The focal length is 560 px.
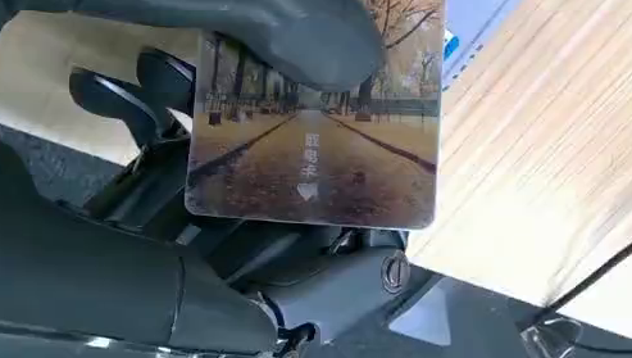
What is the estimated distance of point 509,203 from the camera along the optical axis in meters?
0.257

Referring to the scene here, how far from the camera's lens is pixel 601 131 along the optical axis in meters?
0.239

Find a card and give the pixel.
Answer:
(327, 162)

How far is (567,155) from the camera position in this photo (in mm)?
245

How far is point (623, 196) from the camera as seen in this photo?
27.1 centimetres

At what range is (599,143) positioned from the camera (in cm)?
24.3
